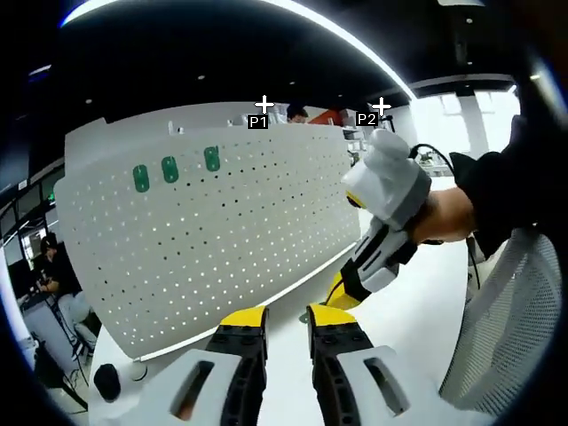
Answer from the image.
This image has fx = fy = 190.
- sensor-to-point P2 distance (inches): 171.7
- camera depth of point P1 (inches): 124.9
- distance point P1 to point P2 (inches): 145.0
